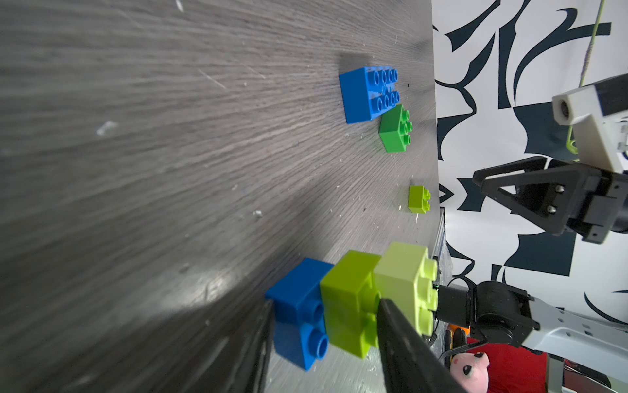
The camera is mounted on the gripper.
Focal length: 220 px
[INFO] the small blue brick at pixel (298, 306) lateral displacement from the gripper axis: 0.7 cm to the left
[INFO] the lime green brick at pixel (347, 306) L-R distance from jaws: 1.0 cm to the right
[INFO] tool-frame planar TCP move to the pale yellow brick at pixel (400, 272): 3.3 cm to the right, 2.1 cm up
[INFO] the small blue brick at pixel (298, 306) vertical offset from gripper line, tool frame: 1.7 cm up
